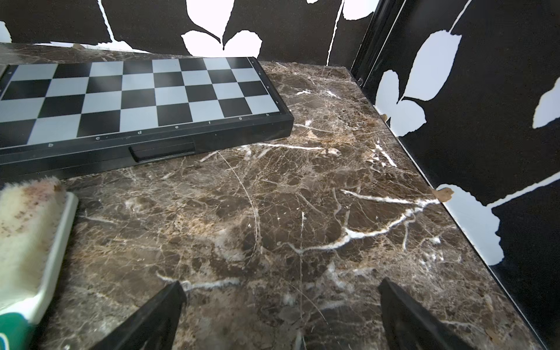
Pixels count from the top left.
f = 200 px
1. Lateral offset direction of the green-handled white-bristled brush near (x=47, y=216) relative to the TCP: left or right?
left
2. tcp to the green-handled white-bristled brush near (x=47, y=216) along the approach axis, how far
0.048 meters
